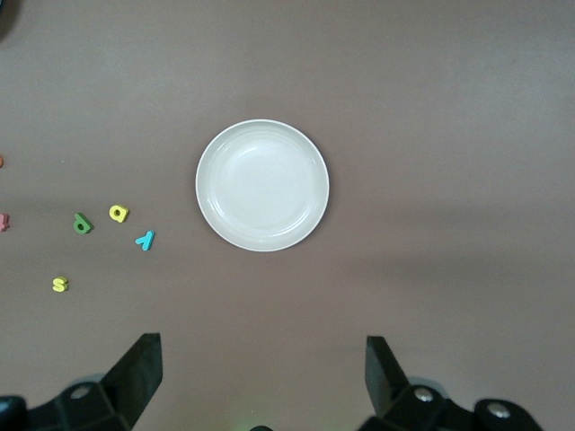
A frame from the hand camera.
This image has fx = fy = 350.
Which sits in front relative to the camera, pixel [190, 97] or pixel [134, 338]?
Pixel [190, 97].
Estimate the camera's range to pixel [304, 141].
50.3 centimetres.
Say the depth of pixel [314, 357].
61.1 centimetres.
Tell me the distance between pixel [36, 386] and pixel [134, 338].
22.8 centimetres.
